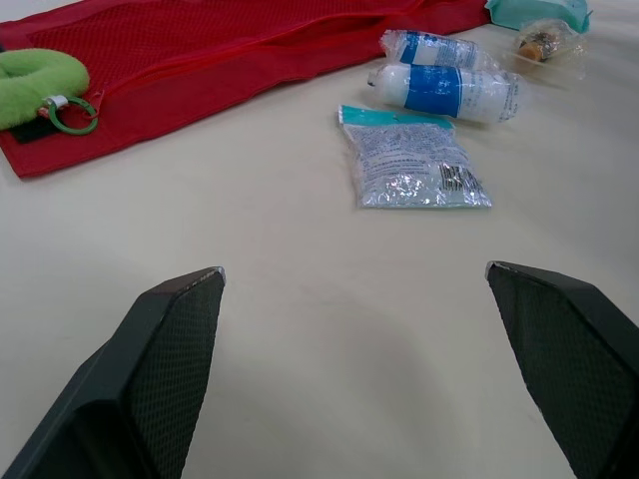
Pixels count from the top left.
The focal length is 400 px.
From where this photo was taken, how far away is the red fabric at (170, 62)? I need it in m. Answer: 0.238
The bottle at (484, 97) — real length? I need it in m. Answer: 0.094
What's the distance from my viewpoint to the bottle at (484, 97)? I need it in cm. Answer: 24.2
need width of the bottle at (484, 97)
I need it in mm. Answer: 29
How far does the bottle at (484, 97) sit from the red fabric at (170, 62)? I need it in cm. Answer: 19.4
